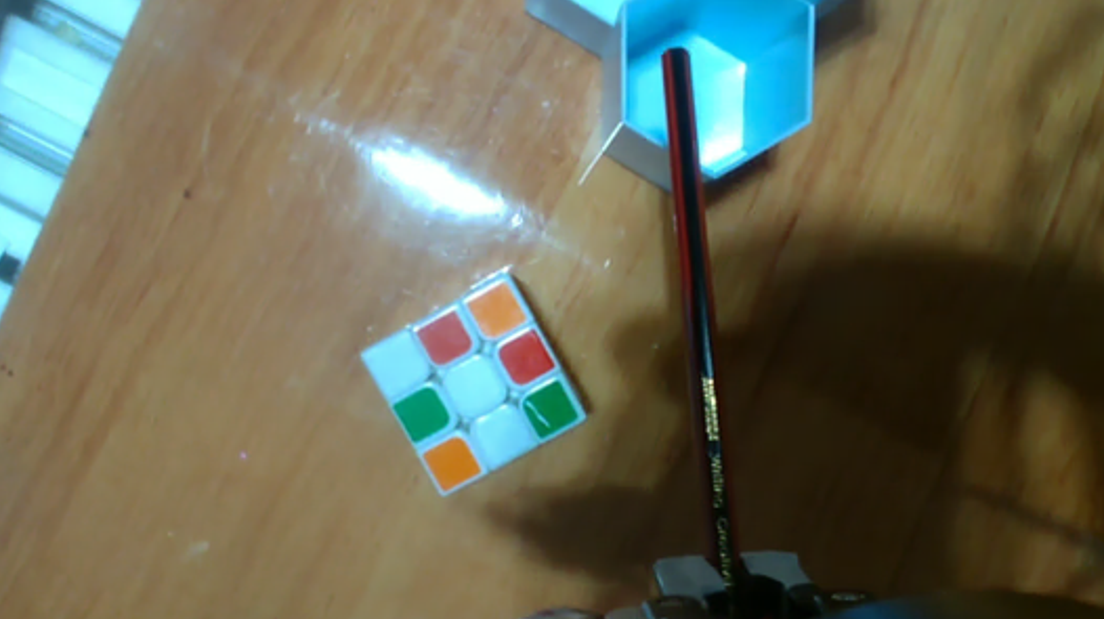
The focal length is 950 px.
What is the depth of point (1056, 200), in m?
0.364
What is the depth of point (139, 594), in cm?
36.7
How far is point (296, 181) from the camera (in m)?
0.352
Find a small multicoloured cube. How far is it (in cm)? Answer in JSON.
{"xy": [469, 374], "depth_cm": 30.6}
